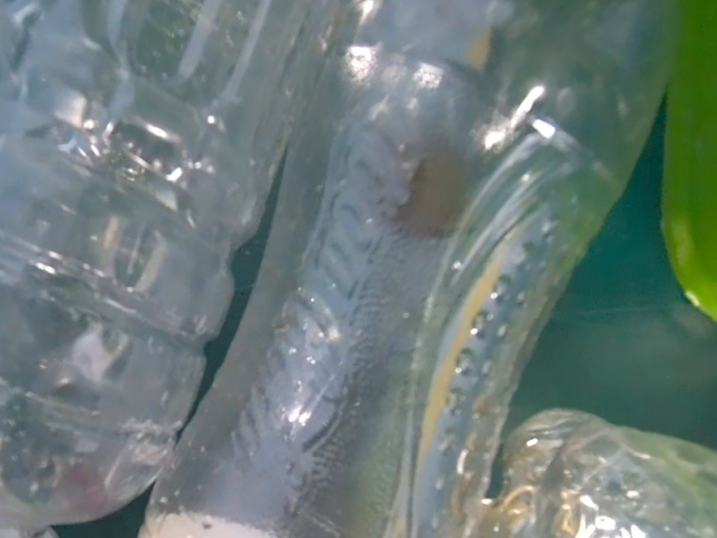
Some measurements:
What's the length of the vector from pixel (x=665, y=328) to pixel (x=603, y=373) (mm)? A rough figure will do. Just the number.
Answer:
18
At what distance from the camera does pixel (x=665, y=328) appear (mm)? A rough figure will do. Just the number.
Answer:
147
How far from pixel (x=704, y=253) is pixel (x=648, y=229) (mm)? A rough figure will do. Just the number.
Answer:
14
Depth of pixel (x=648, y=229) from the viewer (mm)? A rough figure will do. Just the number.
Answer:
149
